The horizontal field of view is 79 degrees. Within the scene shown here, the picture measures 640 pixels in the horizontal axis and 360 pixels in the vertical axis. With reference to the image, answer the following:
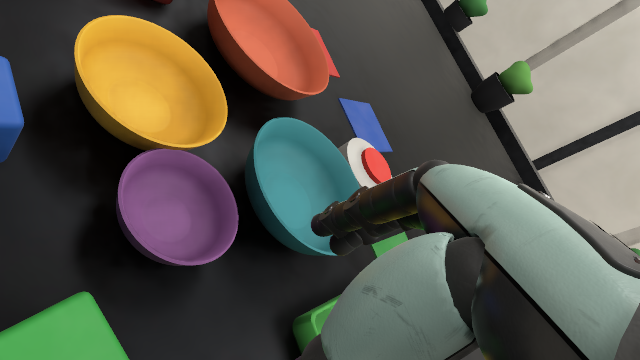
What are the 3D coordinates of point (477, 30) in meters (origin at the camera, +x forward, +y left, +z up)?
(3.024, -1.227, 1.165)

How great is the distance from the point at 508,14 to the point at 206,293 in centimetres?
325.8

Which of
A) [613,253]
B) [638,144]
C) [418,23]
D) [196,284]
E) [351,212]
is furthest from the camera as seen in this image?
[638,144]

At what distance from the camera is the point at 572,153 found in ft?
8.831

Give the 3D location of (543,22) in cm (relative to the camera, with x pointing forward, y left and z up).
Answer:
(275.6, -158.7, 111.8)

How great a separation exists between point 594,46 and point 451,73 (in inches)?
75.08

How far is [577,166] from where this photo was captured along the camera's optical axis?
2.687 meters

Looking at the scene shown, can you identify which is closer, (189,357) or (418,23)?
(189,357)

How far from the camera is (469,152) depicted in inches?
41.91

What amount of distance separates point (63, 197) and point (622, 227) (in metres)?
3.171

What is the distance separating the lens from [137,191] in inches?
11.64

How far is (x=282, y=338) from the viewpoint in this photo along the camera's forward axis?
1.127 ft

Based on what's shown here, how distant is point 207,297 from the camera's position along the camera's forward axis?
0.310 m

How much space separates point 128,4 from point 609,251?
1.482ft

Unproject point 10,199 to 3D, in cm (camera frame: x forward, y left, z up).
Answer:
(24.4, 19.4, -1.2)

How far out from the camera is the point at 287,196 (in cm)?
42.4

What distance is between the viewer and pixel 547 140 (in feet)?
9.140

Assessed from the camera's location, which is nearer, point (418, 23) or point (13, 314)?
point (13, 314)

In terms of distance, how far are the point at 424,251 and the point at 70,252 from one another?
25.8 cm

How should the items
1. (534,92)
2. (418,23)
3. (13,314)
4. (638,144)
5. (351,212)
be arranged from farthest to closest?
(534,92) → (638,144) → (418,23) → (13,314) → (351,212)

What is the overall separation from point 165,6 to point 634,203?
3055mm

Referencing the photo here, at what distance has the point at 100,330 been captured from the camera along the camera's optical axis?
0.202 metres

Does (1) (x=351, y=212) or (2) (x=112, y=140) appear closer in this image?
(1) (x=351, y=212)
